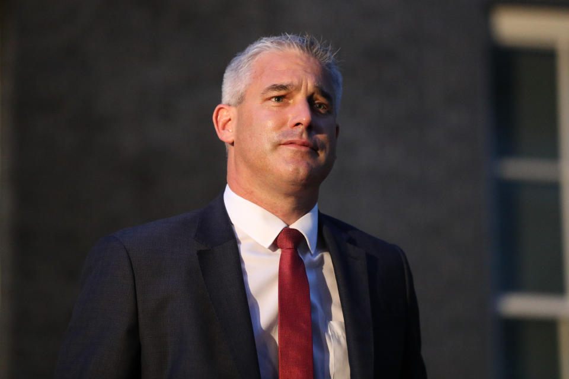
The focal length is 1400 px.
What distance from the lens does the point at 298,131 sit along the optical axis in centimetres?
460

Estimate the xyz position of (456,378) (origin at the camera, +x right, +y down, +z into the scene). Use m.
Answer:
(1.07, 1.18, 8.69)

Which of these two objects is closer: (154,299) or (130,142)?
(154,299)

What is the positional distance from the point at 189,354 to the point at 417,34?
5718 millimetres

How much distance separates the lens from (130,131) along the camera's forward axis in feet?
27.6

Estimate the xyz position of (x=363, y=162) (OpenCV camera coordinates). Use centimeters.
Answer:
(51, -17, 899)

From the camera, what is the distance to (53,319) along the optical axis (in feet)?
25.5

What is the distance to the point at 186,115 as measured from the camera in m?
8.58

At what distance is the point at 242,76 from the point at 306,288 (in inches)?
36.2

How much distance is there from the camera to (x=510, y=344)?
9219 millimetres

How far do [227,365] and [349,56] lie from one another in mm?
5343

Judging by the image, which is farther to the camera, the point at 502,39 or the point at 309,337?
the point at 502,39

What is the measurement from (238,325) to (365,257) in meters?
0.95

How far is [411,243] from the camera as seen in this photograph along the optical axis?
351 inches

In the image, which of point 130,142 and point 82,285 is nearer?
point 82,285

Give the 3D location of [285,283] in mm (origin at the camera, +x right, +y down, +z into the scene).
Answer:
(3, 299, 4418)

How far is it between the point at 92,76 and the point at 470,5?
9.01 ft

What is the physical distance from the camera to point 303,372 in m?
4.15

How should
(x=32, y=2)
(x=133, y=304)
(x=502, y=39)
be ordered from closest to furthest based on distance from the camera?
(x=133, y=304) → (x=32, y=2) → (x=502, y=39)

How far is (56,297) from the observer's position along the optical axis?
7848 millimetres

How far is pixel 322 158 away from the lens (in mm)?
4680

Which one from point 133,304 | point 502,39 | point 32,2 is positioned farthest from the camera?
point 502,39

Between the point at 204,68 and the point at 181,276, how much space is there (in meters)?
4.59
